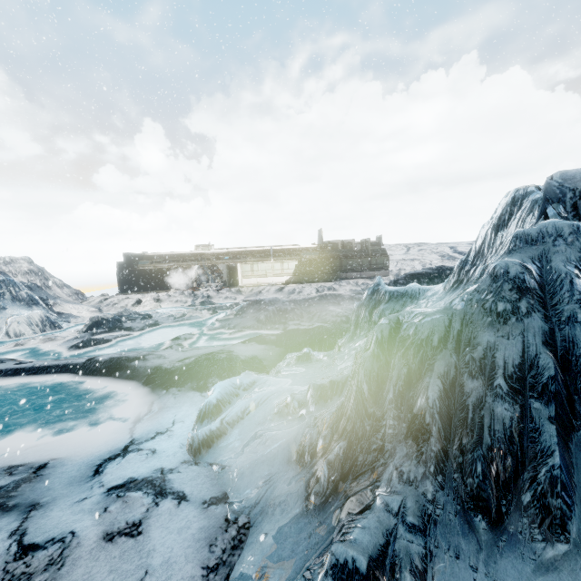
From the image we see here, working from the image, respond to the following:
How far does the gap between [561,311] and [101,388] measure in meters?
12.6

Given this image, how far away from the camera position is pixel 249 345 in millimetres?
12695

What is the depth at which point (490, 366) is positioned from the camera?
9.57 feet

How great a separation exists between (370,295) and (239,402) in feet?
14.9

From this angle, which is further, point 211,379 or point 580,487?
point 211,379

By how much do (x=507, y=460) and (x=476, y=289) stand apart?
1946mm

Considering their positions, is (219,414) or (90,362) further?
(90,362)

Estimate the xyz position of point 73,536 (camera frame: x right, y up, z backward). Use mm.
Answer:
(-3122, -3540, -4172)

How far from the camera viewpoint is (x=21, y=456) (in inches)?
265

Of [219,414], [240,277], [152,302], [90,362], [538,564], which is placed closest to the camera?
[538,564]

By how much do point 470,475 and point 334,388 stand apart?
10.6 ft

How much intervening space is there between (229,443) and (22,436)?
6.14 metres

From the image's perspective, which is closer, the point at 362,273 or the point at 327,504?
the point at 327,504

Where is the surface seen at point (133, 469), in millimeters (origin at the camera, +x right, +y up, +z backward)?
(-3062, -3505, -5680)

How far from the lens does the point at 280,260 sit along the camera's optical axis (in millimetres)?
35156

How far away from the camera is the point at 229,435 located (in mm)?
6398

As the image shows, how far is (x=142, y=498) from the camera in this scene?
479 centimetres

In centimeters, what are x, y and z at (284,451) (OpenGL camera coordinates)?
(-10, -286, -516)

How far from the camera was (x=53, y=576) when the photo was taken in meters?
3.70

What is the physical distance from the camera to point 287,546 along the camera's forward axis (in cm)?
354

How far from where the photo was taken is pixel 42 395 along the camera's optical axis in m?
10.5

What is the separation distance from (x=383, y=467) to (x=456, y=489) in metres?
0.73

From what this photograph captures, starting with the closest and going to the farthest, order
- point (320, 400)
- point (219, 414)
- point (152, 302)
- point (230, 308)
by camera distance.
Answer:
point (320, 400)
point (219, 414)
point (230, 308)
point (152, 302)
